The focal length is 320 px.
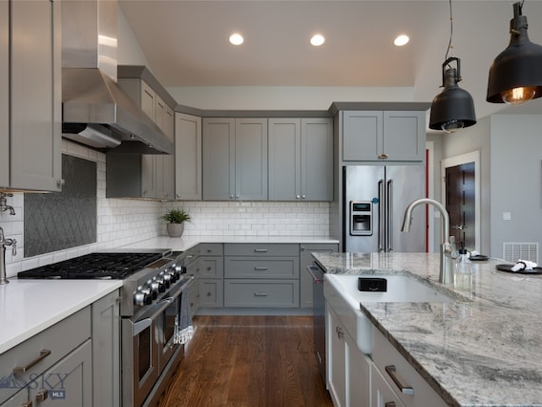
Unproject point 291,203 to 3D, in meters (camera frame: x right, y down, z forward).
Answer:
(0.28, 0.01, 4.53)

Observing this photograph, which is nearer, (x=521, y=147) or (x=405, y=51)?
(x=405, y=51)

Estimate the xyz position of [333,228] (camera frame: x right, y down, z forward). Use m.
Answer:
(0.81, 0.33, 4.18)

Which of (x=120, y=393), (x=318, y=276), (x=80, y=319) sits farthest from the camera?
(x=318, y=276)

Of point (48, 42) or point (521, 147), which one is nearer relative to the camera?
point (48, 42)

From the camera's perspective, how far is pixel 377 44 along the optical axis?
386 cm

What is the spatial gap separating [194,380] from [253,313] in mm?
1548

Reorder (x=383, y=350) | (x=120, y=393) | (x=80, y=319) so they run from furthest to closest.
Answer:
(x=120, y=393)
(x=80, y=319)
(x=383, y=350)

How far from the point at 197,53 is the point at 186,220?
6.94 feet

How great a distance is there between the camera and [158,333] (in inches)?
81.4

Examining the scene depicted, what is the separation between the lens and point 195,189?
4081mm

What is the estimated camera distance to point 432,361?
0.77 metres

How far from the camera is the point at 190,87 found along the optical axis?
4.54 meters

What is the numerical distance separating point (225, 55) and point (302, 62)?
0.97 meters

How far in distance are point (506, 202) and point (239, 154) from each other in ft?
15.1

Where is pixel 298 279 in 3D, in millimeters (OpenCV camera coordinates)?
(326, 923, 3901)

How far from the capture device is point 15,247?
1716mm

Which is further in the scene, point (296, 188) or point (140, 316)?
point (296, 188)

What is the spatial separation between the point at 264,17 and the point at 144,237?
2833mm

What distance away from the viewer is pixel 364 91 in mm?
4603

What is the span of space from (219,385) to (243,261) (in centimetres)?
164

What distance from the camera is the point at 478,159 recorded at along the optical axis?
5804mm

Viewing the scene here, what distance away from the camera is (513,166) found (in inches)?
218
